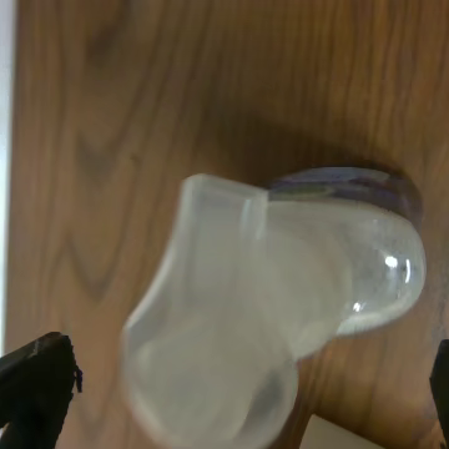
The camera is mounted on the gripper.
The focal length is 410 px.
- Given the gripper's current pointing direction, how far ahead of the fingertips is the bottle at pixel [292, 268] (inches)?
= 0.7
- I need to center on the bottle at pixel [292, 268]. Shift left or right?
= right
